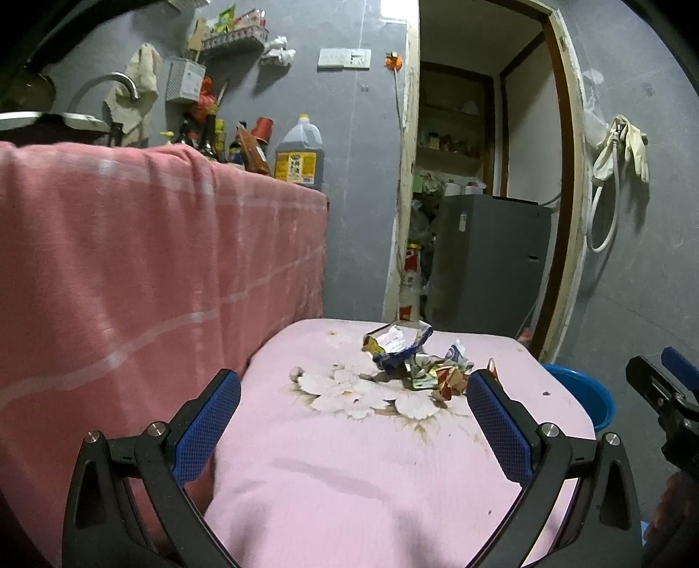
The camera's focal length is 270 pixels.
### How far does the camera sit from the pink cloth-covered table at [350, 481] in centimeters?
About 18.1 cm

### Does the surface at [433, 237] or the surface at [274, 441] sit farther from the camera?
The surface at [433, 237]

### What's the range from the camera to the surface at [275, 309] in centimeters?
About 44.2 cm

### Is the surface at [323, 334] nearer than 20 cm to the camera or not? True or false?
False

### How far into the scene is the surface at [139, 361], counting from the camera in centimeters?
About 13.5 cm

